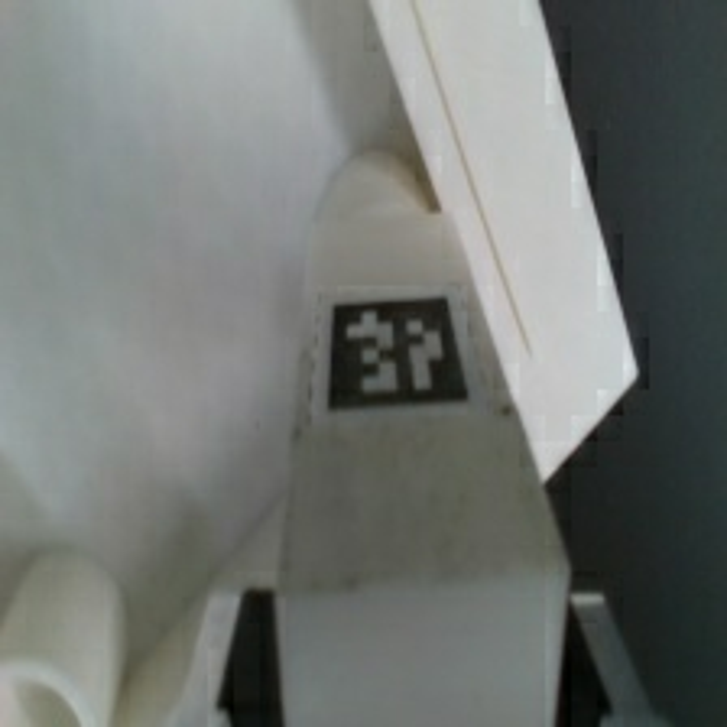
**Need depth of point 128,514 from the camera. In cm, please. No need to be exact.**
16 cm

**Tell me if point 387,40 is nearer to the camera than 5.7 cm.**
Nope

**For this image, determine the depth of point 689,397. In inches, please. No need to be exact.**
7 in

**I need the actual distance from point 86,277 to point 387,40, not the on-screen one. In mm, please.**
89 mm

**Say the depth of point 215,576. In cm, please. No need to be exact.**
16 cm

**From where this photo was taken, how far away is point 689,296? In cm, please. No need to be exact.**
16 cm

